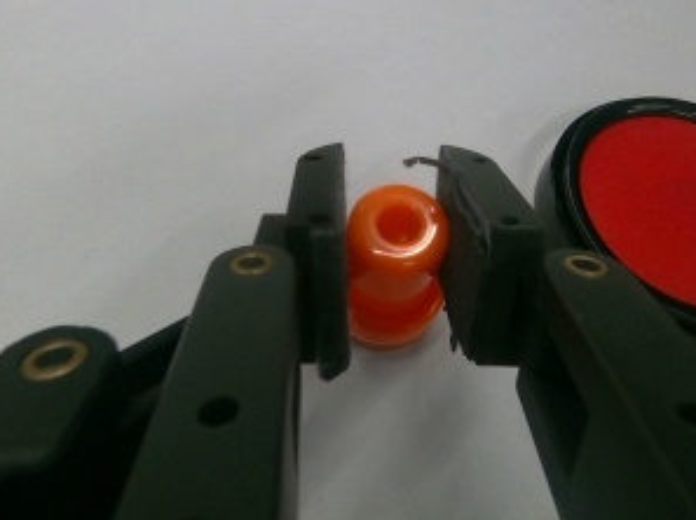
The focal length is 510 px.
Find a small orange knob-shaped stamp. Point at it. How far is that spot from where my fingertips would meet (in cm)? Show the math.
Where the fingertips would meet: at (378, 217), depth ≈ 10.8 cm
Small orange knob-shaped stamp: at (399, 223), depth ≈ 10.3 cm
Forward = object depth - fingertip depth = 10.3 - 10.8 = -0.5 cm
Right of the fingertips ≈ 0.4 cm
Down from the fingertips ≈ 0.1 cm
Distance = sqrt(forward^2 + right^2 + down^2) = sqrt((-0.5)^2 + 0.4^2 + 0.1^2) = 0.6 cm
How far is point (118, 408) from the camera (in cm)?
6.1
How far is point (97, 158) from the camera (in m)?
0.131
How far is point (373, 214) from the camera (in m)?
0.100
